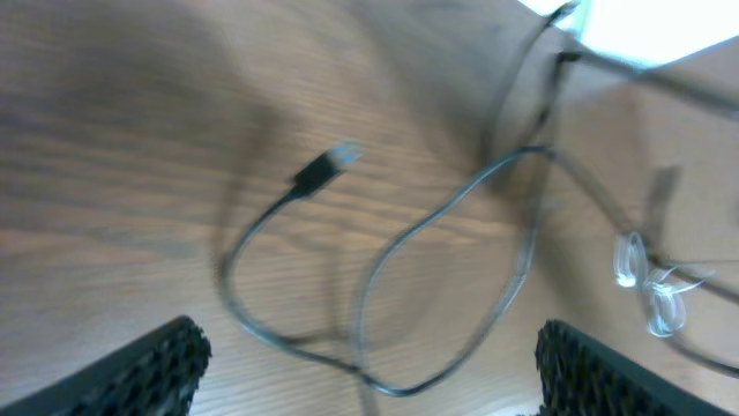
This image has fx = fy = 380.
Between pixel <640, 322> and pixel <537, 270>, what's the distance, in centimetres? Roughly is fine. 32 centimetres.
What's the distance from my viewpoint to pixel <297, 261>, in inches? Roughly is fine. 10 inches.
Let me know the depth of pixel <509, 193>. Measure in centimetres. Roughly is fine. 44 centimetres.
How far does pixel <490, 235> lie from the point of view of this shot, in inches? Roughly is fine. 16 inches.
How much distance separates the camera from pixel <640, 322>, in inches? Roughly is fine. 24 inches.
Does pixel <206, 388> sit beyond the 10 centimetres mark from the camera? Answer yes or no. Yes.
